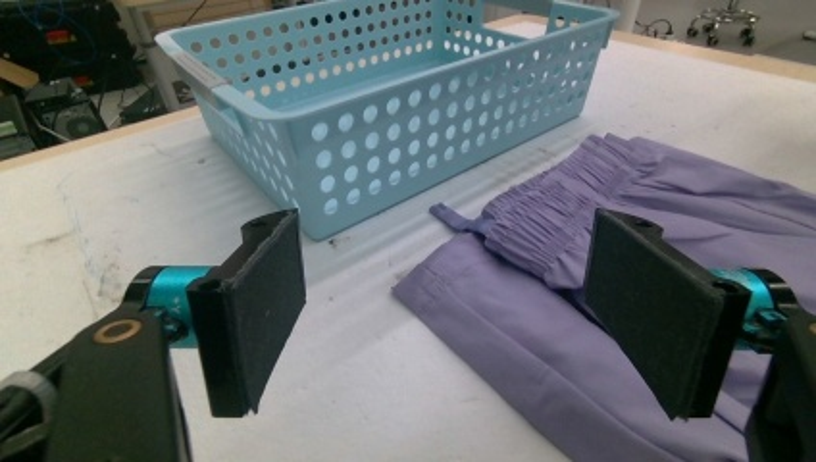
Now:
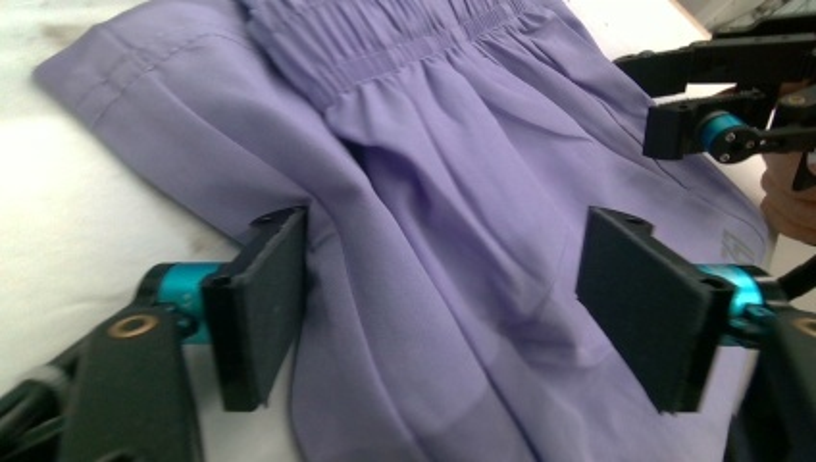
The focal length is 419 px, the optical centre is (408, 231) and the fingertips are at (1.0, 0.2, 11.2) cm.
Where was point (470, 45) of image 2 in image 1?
[610, 202]
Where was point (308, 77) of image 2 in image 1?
[527, 260]
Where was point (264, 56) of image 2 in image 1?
[497, 256]
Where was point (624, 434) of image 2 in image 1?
out of view
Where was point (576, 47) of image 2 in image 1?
[691, 169]
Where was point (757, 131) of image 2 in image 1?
out of view
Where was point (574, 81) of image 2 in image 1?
[699, 194]
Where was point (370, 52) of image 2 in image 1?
[555, 235]
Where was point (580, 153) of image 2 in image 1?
[726, 245]
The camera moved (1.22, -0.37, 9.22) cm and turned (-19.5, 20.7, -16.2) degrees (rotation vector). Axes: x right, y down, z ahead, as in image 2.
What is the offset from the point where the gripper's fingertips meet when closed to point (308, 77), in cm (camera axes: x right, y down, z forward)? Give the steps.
Same point in image 1: (527, 260)
Lens distortion: small
Without the rotation = (527, 260) rotated by (19.5, -20.7, 16.2) degrees = (382, 127)
Disparity in x = 382 − 308 = 74 px
Pixels from centre = 382 − 408 = -26 px
Depth = (focal length × move right − pixels from centre × move ahead) ÷ disparity = (419 × 1.22 − (-26) × 9.22) ÷ 74 = (511.18 − (-239.72)) ÷ 74 = 750.9 ÷ 74 = 10.1 cm
Right of the camera = (x − centre x) × depth ÷ focal length = (308 − 408) × 10.1 ÷ 419 = -2.4 cm
Down from the camera = (y − centre y) × depth ÷ focal length = (77 − 231) × 10.1 ÷ 419 = -3.7 cm
Offset = (right, down, depth) − fingertips = (-2.4, -3.7, 10.1) − (1.0, 0.2, 11.2) = (-3.4, -3.9, -1.1) cm
Between the fingers? no
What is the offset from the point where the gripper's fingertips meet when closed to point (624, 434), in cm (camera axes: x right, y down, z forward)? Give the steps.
Same point in image 1: out of view, so can't triangulate
Estimated depth ≈ 10.2 cm
Right of the camera = (x − centre x) × depth ÷ focal length = (624 − 408) × 10.2 ÷ 419 = 5.3 cm
Down from the camera = (y − centre y) × depth ÷ focal length = (434 − 231) × 10.2 ÷ 419 = 4.9 cm
Offset = (right, down, depth) − fingertips = (5.3, 4.9, 10.2) − (1.0, 0.2, 11.2) = (4.3, 4.7, -1.0) cm
Between the fingers? no
